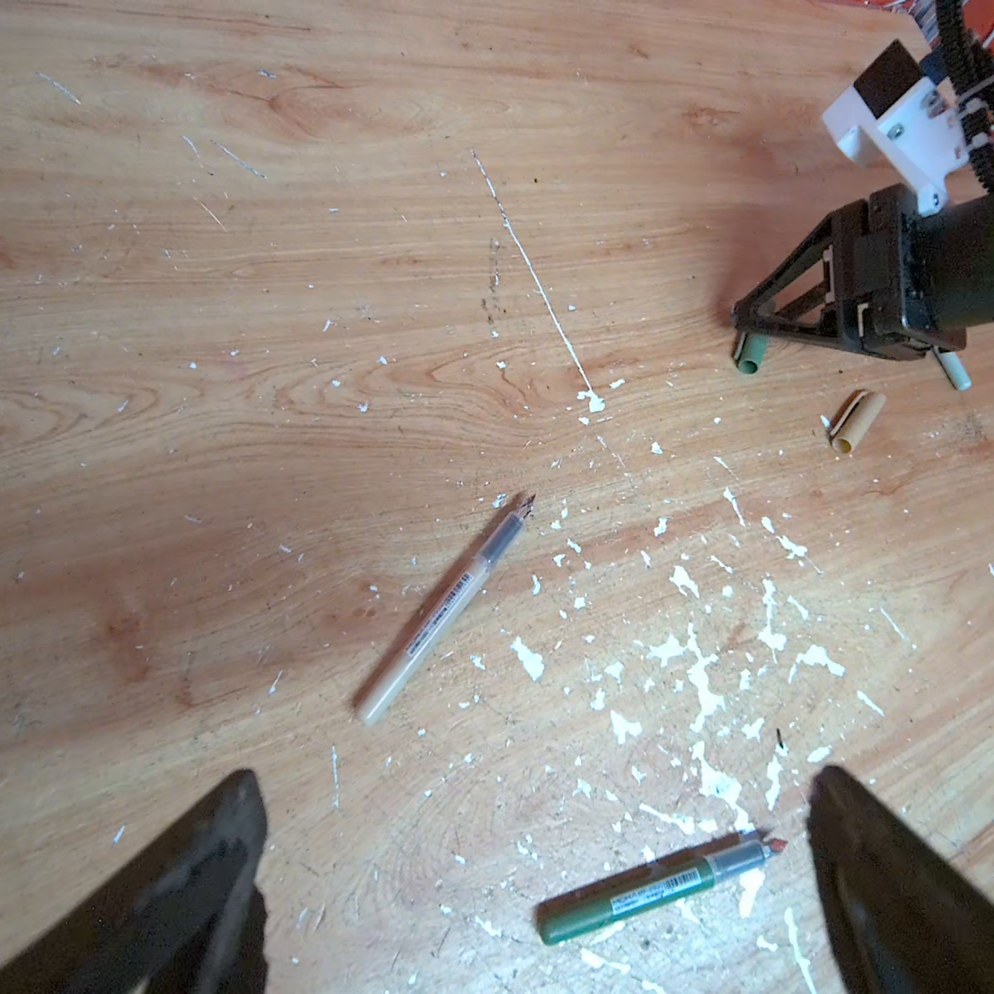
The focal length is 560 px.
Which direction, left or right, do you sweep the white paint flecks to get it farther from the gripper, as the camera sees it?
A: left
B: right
B: right
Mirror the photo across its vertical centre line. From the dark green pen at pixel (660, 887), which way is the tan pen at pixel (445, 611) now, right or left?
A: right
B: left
A: right
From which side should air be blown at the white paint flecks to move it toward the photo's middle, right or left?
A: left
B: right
B: right
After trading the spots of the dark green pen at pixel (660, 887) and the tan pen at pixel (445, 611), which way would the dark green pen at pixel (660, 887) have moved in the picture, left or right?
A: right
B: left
B: left
